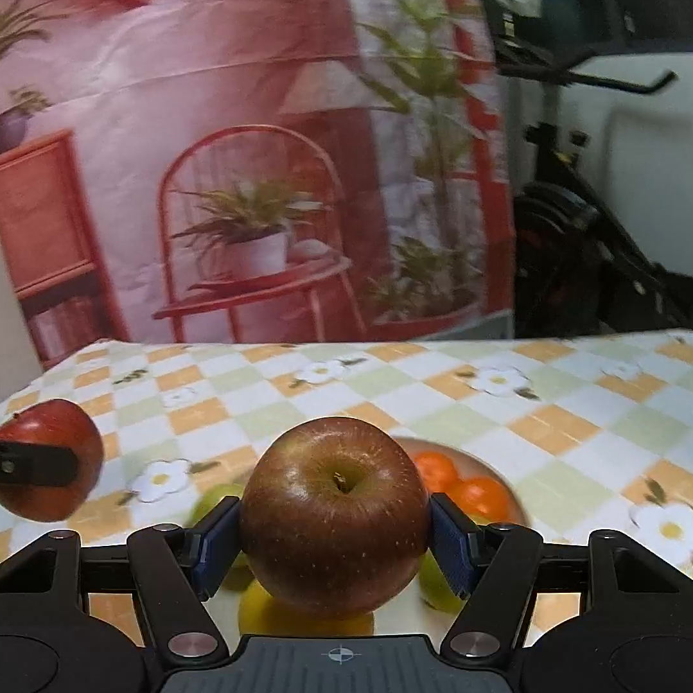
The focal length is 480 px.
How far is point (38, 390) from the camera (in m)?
0.587
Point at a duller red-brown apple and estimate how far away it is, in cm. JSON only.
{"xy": [335, 515], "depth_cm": 11.8}
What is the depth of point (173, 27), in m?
0.724
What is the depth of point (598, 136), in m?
1.177
